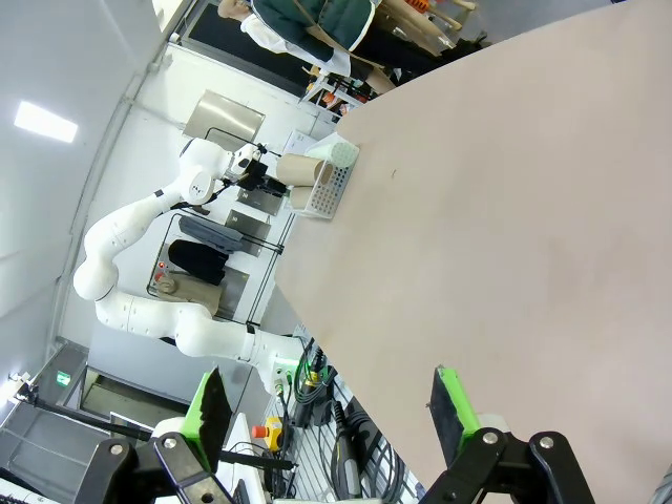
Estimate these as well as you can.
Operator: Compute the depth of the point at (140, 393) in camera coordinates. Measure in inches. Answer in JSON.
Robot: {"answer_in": 180.5}
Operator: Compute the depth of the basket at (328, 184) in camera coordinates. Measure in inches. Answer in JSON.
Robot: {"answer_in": 33.3}
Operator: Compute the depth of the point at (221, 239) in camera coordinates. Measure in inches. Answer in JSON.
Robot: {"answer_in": 156.2}
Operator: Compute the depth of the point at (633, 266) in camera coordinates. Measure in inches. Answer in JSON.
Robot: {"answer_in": 9.1}
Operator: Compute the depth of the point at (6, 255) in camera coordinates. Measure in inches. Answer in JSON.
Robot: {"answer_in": 83.8}
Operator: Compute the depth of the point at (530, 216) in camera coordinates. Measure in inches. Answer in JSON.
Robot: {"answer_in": 13.9}
